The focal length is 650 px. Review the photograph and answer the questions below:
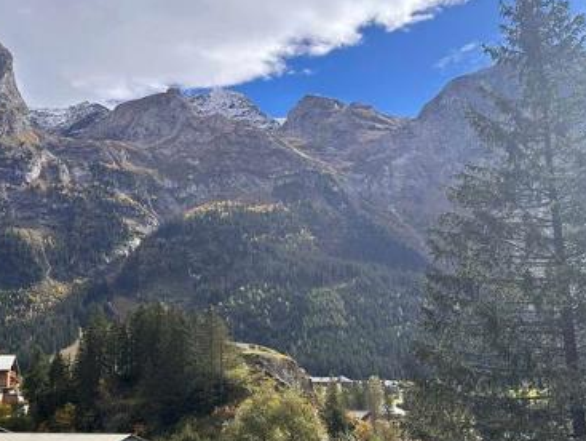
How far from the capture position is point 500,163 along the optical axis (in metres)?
14.4

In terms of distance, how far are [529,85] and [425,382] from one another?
650 cm

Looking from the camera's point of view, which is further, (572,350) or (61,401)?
(61,401)

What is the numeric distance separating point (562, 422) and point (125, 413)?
5271 cm

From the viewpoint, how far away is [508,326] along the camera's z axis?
12.6 meters

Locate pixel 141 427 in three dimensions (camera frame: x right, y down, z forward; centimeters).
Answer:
(-1395, 1906, 5730)

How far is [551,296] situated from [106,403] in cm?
5487

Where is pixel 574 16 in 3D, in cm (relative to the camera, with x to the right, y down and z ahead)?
(579, -421, 1493)

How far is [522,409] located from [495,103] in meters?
6.57

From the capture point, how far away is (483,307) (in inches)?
498

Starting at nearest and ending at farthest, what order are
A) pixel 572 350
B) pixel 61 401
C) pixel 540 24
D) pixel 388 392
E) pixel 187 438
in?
pixel 572 350
pixel 540 24
pixel 187 438
pixel 61 401
pixel 388 392

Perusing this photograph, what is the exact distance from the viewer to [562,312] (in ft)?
41.1

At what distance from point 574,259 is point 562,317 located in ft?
3.81

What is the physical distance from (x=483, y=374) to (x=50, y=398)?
2215 inches

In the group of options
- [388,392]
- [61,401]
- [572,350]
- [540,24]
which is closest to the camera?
[572,350]

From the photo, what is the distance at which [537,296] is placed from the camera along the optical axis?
1247cm

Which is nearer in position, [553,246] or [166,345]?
[553,246]

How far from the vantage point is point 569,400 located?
1201 centimetres

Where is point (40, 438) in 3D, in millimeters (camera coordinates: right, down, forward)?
(-18701, 16172, 45195)

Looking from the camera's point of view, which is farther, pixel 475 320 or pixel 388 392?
pixel 388 392

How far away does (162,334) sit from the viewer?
201ft

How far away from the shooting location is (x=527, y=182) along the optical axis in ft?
45.1

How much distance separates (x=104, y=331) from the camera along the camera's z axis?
62606 mm
